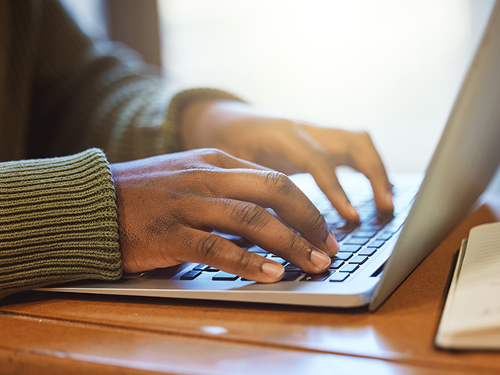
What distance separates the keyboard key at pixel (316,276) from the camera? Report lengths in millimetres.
369 millimetres
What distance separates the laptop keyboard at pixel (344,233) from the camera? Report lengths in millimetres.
462 millimetres
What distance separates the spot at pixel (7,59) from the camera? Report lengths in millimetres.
619 millimetres
